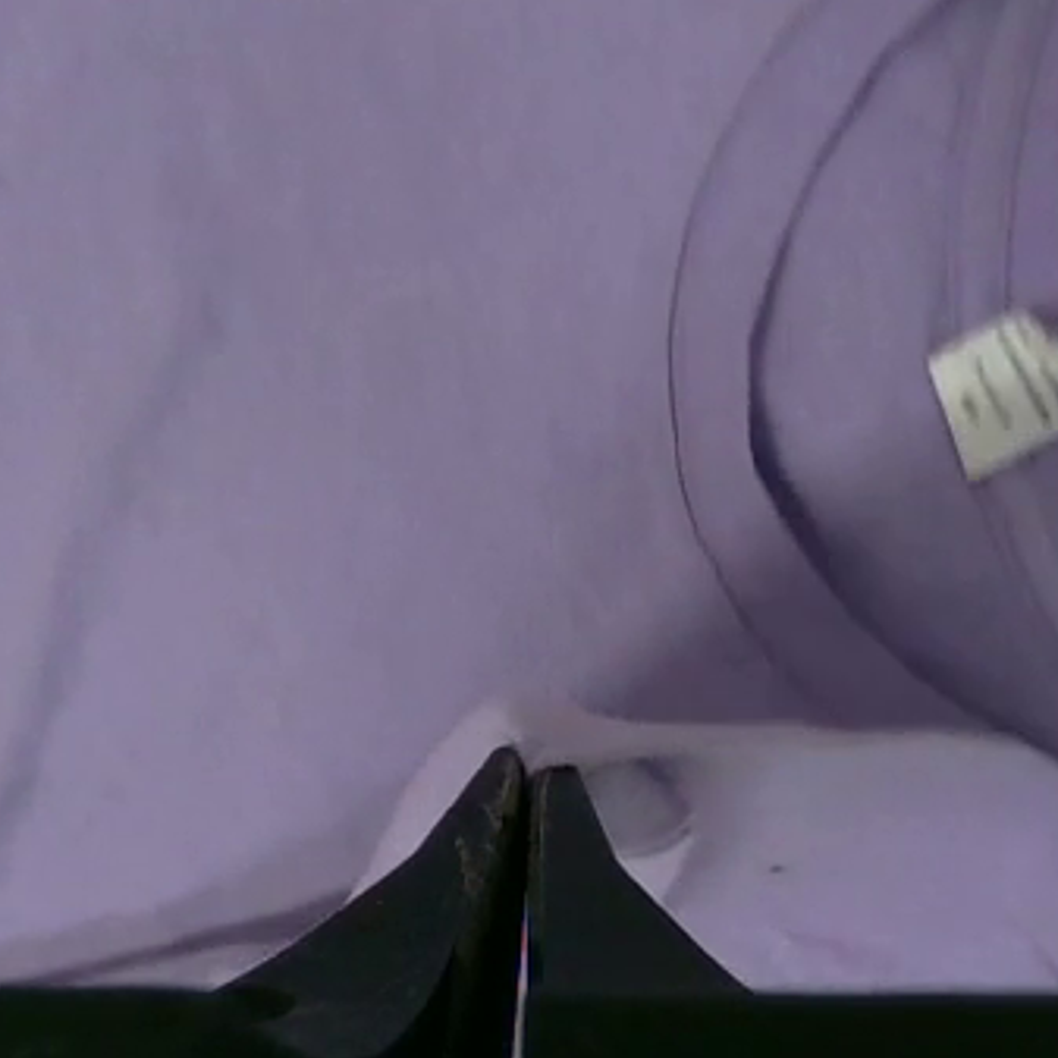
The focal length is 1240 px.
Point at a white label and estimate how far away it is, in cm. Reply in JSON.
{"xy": [1015, 387], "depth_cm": 23.9}
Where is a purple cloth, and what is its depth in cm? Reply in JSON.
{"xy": [164, 340], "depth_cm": 30.8}
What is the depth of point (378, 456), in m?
0.29
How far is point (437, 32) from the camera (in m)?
0.26
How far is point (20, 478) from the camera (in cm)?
33.9
